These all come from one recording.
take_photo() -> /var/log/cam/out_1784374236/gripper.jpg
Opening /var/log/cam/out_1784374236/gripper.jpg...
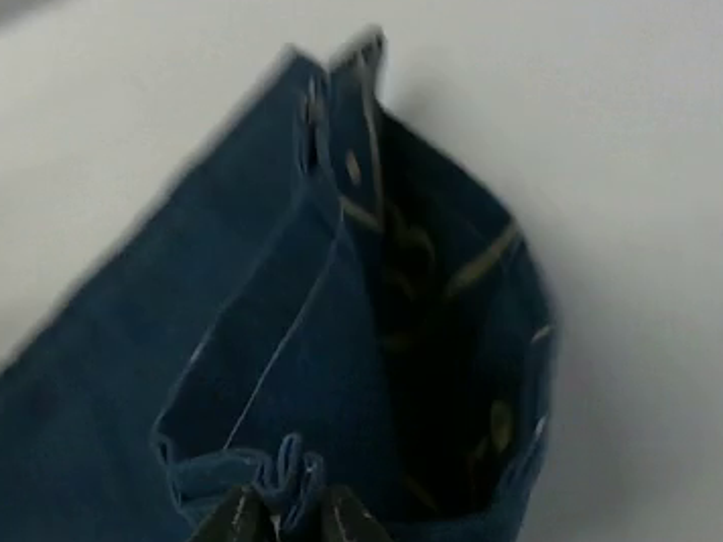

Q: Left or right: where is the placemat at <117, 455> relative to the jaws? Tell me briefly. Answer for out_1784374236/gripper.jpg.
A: Left for the placemat at <117, 455>.
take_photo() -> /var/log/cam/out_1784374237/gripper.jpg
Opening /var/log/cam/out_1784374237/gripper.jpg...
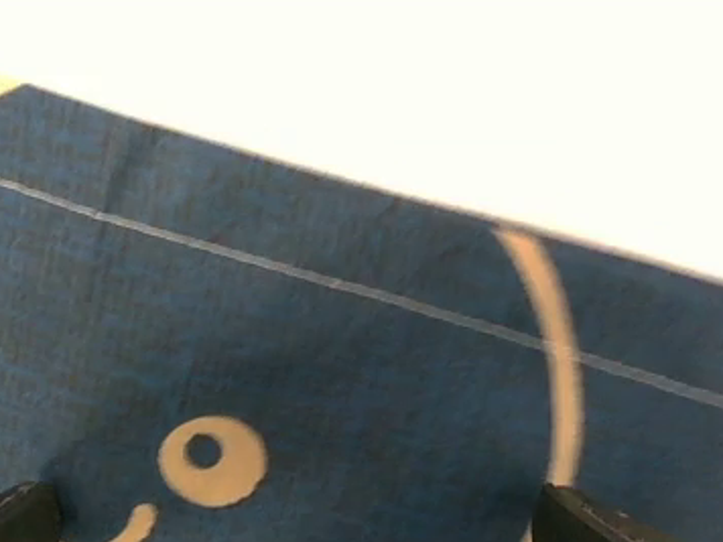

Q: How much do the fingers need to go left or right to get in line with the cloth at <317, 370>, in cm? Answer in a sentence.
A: It comes to 0.5 centimeters right.
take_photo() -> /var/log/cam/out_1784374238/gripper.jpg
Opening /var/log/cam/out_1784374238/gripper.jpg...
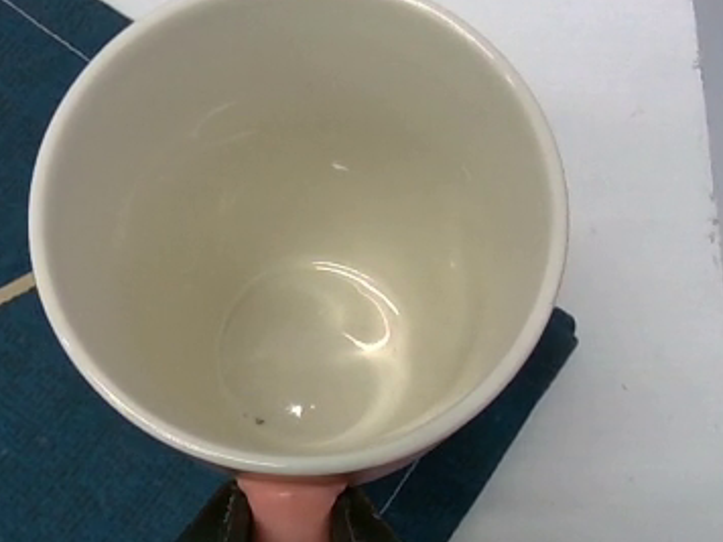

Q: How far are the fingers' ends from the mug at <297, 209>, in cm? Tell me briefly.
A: About 5.9 centimeters from the mug at <297, 209>.
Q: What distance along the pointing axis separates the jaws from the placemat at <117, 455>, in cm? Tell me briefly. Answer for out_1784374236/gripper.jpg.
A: Approximately 15.0 centimeters.
